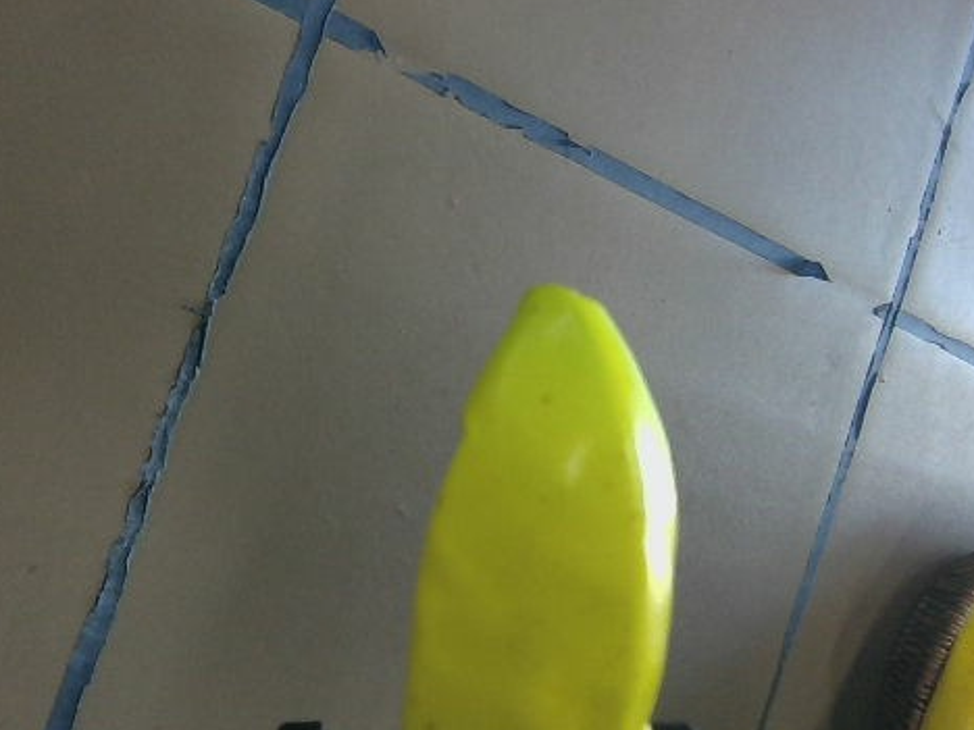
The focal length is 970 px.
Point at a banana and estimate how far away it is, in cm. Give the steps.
Location: (546, 577)
Opposite edges: (435, 513), (675, 536)
Size in pixels = √((675 − 435)² + (536 − 513)²) = 241 px
Physical size ≈ 3.5 cm
Depth = focal length × physical size ÷ size in pixels = 970 × 3.5 ÷ 241 = 14.1 cm
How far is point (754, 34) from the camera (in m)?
0.461
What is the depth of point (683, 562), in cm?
48.5
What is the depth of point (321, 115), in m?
0.344
